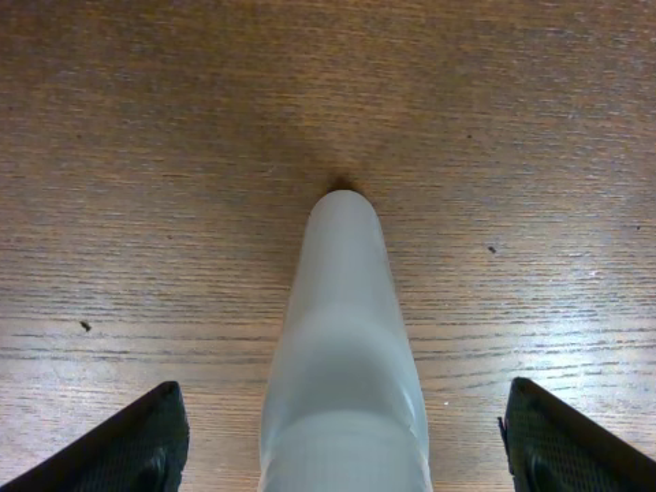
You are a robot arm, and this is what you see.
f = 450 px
The camera is separated from the white tube by 7.1 centimetres.
